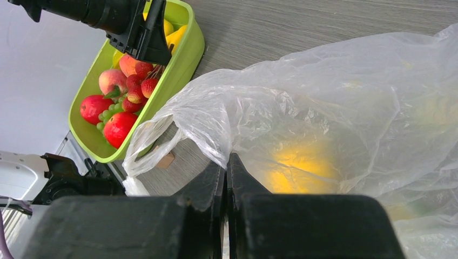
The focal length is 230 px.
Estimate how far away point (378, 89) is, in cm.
25.2
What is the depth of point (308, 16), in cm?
39.1
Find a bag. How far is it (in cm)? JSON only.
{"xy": [344, 114], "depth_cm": 24.2}
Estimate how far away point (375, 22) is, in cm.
33.1
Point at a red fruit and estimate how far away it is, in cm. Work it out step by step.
Pixel: (94, 104)
Endpoints: (85, 120), (103, 95)
Apparent size = sqrt((103 - 85)^2 + (120 - 95)^2) = 31 px
Physical size: about 7.0 cm
Depth = focal length * physical size / apparent size = 230 * 7.0 / 31 = 51.9 cm
